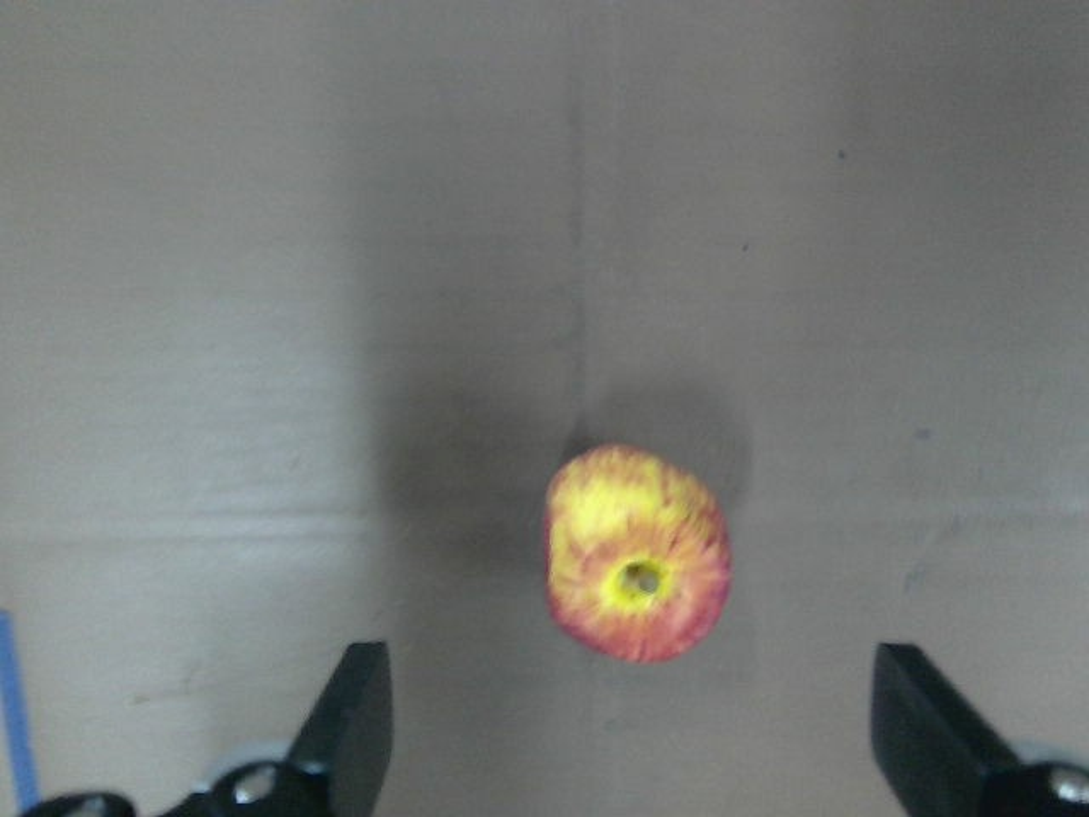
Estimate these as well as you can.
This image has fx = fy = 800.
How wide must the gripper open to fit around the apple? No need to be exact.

50 mm

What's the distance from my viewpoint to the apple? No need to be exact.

207 mm

